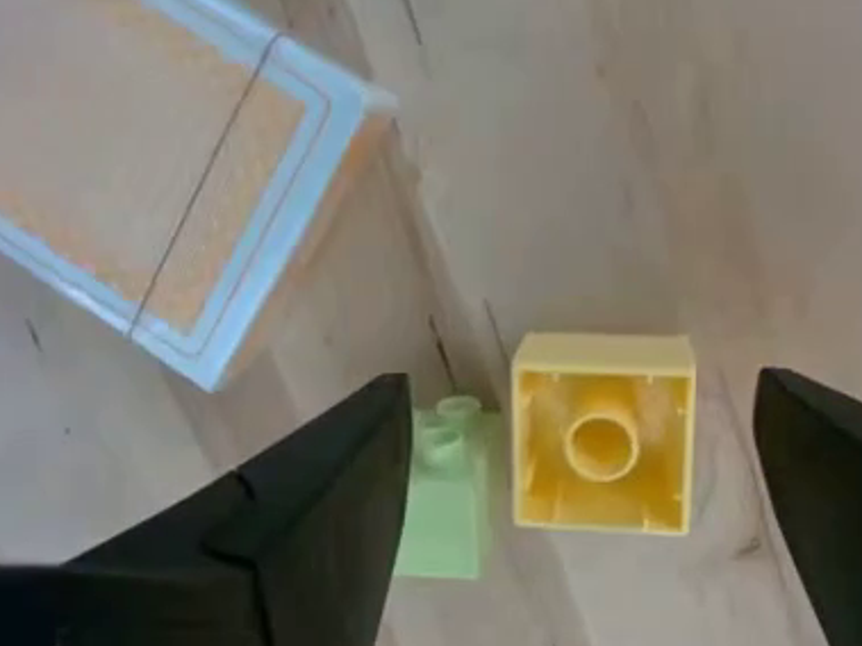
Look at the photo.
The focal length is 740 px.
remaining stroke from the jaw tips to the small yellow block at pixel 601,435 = 1.8 centimeters
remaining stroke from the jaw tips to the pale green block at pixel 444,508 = 1.3 centimeters
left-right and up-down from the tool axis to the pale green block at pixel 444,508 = Left by 2.5 centimeters and down by 2.7 centimeters
